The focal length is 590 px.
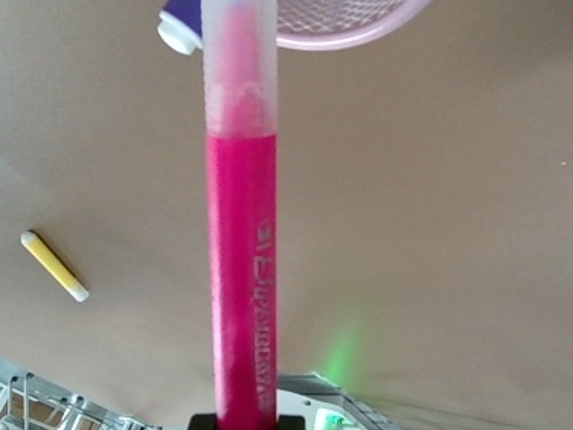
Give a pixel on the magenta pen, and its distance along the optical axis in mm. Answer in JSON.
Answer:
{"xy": [240, 237], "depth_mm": 126}

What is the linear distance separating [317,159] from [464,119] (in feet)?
0.32

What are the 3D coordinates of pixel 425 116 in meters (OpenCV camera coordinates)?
(0.075, -0.053, 0.320)

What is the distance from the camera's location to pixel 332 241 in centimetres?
45.2

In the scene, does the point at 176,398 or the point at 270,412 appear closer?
the point at 270,412

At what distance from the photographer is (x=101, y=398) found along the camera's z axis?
3.926 ft

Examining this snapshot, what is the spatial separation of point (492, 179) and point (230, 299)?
0.26 metres

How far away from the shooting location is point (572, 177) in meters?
0.33

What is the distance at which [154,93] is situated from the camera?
370mm

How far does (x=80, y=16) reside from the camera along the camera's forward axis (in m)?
0.33

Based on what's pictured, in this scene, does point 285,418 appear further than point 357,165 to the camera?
No

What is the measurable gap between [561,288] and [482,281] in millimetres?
54

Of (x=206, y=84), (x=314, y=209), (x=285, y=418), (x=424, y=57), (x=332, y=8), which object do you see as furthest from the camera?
(x=314, y=209)

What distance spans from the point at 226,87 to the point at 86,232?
0.48 meters

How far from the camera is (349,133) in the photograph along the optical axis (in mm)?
349

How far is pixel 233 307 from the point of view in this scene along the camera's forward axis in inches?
5.15

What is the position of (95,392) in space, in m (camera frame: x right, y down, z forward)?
(-0.384, 0.356, 1.168)

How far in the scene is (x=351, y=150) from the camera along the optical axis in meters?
0.36
